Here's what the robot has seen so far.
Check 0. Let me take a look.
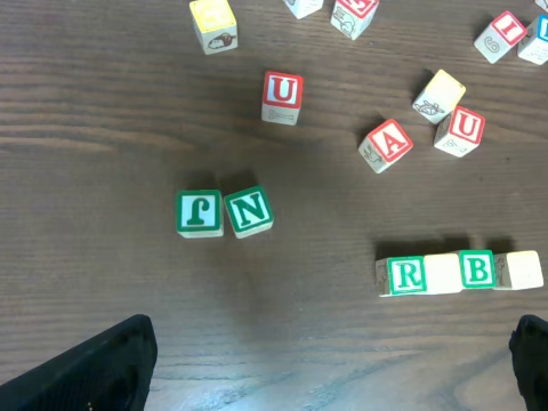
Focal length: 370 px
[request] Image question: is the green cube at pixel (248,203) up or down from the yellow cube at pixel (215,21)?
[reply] down
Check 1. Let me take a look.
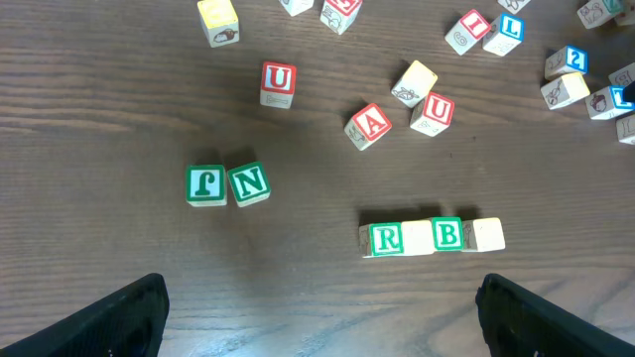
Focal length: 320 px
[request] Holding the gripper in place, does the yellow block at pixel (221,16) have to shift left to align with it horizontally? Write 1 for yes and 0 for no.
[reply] 0
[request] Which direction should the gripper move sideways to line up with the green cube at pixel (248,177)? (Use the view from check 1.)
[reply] left
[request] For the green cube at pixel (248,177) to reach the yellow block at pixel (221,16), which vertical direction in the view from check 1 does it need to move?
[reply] up
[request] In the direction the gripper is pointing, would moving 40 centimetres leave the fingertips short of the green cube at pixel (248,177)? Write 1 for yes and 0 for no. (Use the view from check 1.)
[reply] 0
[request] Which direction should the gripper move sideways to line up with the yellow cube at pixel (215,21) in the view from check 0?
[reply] left
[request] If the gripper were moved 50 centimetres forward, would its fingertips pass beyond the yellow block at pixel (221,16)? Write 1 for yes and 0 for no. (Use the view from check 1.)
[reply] 1
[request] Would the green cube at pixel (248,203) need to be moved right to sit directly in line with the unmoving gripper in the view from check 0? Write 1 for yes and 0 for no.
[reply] 1
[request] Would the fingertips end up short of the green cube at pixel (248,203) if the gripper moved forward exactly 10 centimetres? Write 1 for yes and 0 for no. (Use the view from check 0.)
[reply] 1
